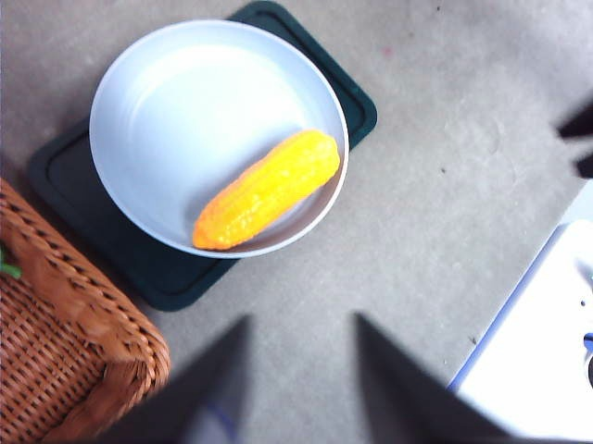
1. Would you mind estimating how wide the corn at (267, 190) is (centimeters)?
4.5 centimeters
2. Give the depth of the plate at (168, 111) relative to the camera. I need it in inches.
14.0 inches
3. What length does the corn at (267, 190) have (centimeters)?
13.7 centimeters
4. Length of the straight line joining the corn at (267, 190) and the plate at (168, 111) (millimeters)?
118 millimeters
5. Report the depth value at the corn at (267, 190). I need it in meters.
0.317 meters
